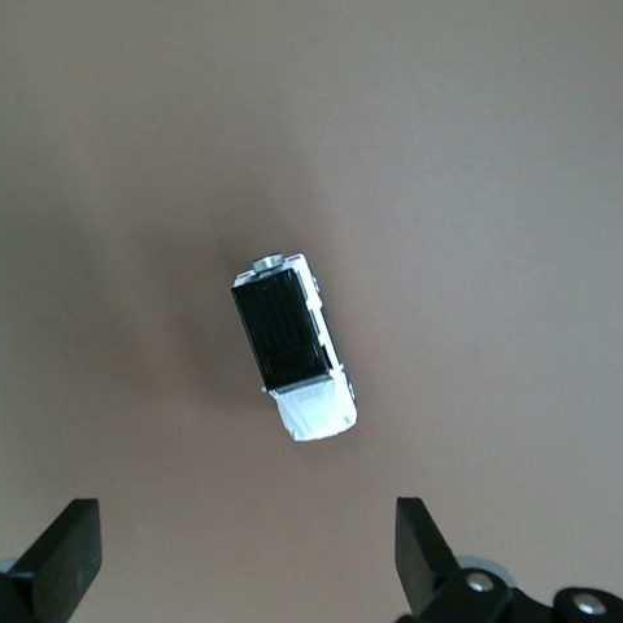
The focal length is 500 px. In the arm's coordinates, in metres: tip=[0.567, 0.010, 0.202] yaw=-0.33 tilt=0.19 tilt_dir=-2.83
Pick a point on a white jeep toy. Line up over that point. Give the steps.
White jeep toy: pixel (295, 343)
Spot straight below the gripper: (301, 369)
Error right in the picture ≈ -0.003 m
Error up in the picture ≈ 0.016 m
Picture right, in the arm's axes = (cos(yaw), sin(yaw)) = (cos(-0.33), sin(-0.33)) = (0.946, -0.324)
Picture up, in the arm's axes = (-sin(yaw), cos(yaw)) = (0.324, 0.946)
Move = error right * picture right + error up * picture up = -0.003 * (0.946, -0.324) + 0.016 * (0.324, 0.946) = (0.002, 0.016) m
New position = tip + move = (0.567, 0.010) + (0.002, 0.016) = (0.569, 0.026) m
Distance to move = sqrt(0.002^2 + 0.016^2) = 0.016 m
Already lined up (within 0.02 m)? 0.016 < 0.02, so yes
